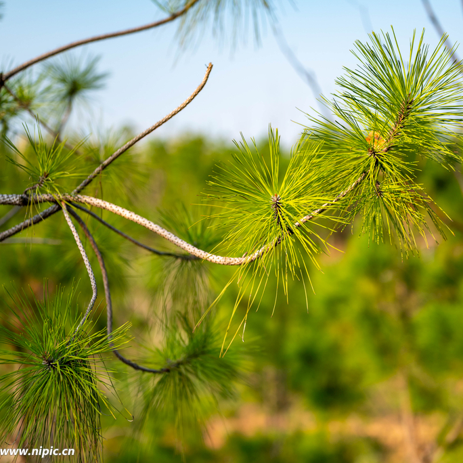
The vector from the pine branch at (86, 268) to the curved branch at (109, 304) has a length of six centimetres.
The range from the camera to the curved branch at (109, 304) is fifty-four centimetres.
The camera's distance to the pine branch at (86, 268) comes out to fifty-one centimetres.
